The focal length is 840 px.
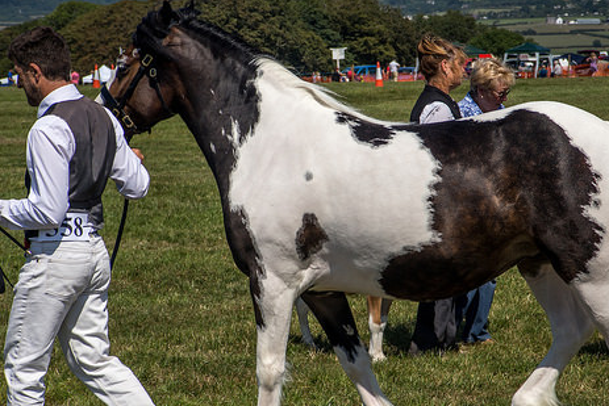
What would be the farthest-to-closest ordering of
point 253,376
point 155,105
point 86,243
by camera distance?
point 253,376 > point 155,105 > point 86,243

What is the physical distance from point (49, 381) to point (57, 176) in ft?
9.66

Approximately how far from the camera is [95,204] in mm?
4512

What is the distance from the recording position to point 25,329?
4340 mm

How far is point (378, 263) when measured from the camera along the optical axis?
15.2 ft

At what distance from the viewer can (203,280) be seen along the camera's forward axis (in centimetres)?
985

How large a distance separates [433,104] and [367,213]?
236cm

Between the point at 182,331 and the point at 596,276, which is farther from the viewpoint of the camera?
the point at 182,331

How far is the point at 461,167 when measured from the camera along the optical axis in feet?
14.9

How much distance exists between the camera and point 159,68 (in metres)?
5.18

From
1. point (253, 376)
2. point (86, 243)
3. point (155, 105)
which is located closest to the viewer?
point (86, 243)

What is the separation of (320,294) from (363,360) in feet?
1.57

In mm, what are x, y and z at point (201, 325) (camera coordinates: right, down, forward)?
(-993, 1187, 8194)

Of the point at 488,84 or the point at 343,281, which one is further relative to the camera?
the point at 488,84

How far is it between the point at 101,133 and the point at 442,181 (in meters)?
1.83

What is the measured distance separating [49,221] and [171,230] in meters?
8.17

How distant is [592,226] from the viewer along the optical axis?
4477 mm

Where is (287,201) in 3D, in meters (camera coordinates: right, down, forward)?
(-0.09, -0.01, 4.64)

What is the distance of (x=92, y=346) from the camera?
4.57 metres

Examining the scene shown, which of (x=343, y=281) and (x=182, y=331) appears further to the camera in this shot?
(x=182, y=331)

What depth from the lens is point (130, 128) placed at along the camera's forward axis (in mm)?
5178

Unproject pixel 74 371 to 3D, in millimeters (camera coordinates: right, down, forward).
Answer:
(-1273, 933, 4716)

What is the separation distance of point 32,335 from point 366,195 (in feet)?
6.16
